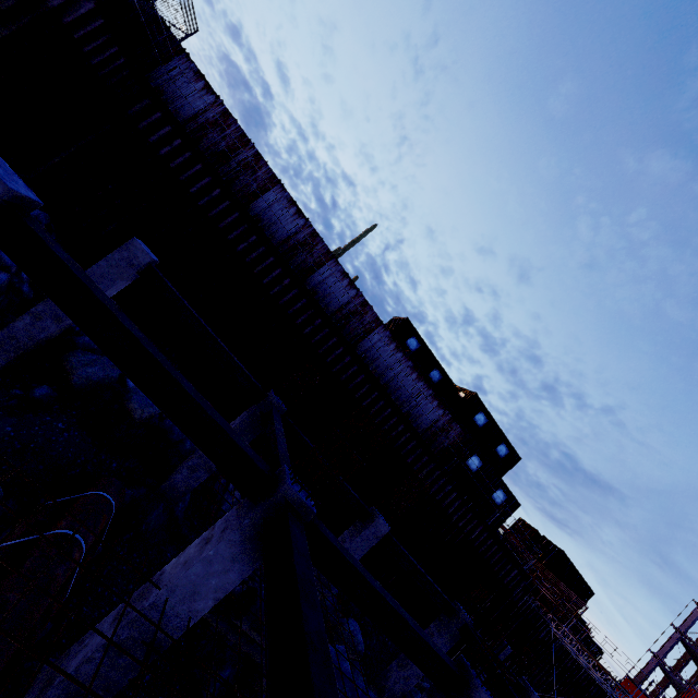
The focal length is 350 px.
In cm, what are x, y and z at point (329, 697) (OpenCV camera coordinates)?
(-13, 233, 234)

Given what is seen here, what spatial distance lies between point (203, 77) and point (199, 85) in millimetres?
362

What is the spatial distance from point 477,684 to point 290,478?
16.2 feet

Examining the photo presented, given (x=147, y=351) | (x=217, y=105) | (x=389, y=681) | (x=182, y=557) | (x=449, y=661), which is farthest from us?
(x=217, y=105)

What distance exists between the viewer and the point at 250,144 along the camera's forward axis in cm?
1509

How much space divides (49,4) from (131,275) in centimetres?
649

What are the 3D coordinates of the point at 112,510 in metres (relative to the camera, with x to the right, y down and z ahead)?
(-4.79, 3.28, 7.07)

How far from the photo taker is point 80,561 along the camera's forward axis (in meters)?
5.86

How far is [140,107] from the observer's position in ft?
38.9

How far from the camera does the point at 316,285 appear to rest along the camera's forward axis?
16.4m

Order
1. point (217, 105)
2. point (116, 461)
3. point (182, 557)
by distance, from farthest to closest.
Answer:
point (217, 105), point (116, 461), point (182, 557)

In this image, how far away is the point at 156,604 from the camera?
4289 mm

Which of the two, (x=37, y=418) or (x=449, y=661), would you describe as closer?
(x=449, y=661)

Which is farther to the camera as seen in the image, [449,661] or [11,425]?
[11,425]

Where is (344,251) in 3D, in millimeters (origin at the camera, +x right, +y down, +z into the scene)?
(-395, -7853, 28078)

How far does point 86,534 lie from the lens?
6031mm

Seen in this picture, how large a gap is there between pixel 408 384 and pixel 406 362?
3.81 ft

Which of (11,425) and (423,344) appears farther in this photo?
(423,344)

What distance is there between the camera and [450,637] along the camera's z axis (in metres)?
11.7

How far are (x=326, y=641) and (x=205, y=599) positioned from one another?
244cm

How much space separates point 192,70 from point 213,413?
16.3 metres

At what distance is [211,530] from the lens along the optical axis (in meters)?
4.86

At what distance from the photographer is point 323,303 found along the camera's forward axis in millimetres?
16609
